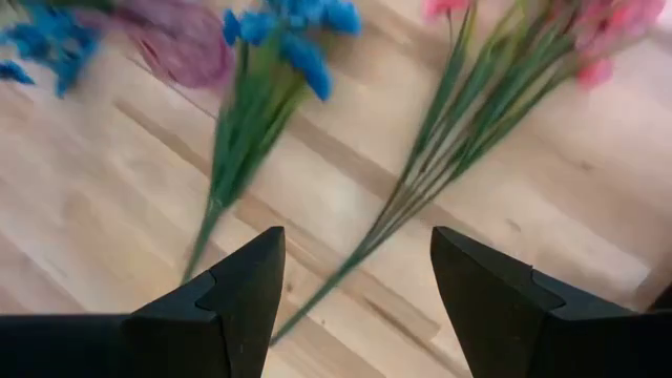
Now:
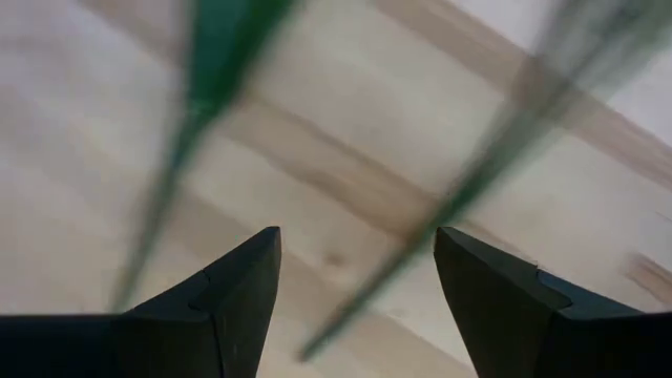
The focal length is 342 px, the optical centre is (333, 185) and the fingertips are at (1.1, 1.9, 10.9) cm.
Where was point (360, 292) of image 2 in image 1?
[302, 307]
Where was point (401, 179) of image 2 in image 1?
[326, 245]
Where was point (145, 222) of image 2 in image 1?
[189, 261]
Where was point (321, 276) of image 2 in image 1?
[284, 297]
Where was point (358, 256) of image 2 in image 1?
[301, 287]
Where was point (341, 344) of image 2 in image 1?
[291, 338]
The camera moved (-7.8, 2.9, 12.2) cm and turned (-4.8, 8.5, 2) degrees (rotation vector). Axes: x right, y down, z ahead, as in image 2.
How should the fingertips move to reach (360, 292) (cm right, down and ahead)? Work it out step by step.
In image 1: (302, 307)
Lens distortion: small
Without the rotation = (302, 307) rotated by (4.8, -8.5, -2) degrees = (255, 280)
Parallax in x = 255 - 360 = -105 px
Pixels from centre = 255 - 333 = -78 px
Depth = (focal length × move right - pixels from centre × move ahead) / parallax = (342 × (-7.8) - (-78) × 12.2) / (-105) = (-2667.6 - (-951.6)) / (-105) = -1716 / (-105) = 16.3 cm
Right of the camera = (x - centre x) × depth / focal length = (360 - 333) × 16.3 / 342 = 1.3 cm
Down from the camera = (y - centre y) × depth / focal length = (292 - 185) × 16.3 / 342 = 5.1 cm
From the fingertips = (right, down, depth) - fingertips = (1.3, 5.1, 16.3) - (1.1, 1.9, 10.9) = (0.2, 3.2, 5.4) cm
Would the fingertips close on that exact spot? no
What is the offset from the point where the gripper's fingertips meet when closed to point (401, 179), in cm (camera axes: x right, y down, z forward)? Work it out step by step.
In image 1: (326, 245)
Lens distortion: small
Without the rotation = (326, 245) rotated by (4.8, -8.5, -2) degrees = (277, 217)
Parallax in x = 277 - 401 = -124 px
Pixels from centre = 277 - 333 = -56 px
Depth = (focal length × move right - pixels from centre × move ahead) / parallax = (342 × (-7.8) - (-56) × 12.2) / (-124) = (-2667.6 - (-683.2)) / (-124) = -1984.4 / (-124) = 16.0 cm
Right of the camera = (x - centre x) × depth / focal length = (401 - 333) × 16.0 / 342 = 3.2 cm
Down from the camera = (y - centre y) × depth / focal length = (179 - 185) × 16.0 / 342 = -0.3 cm
From the fingertips = (right, down, depth) - fingertips = (3.2, -0.3, 16.0) - (1.1, 1.9, 10.9) = (2.1, -2.2, 5.1) cm
Would the fingertips close on that exact spot? no
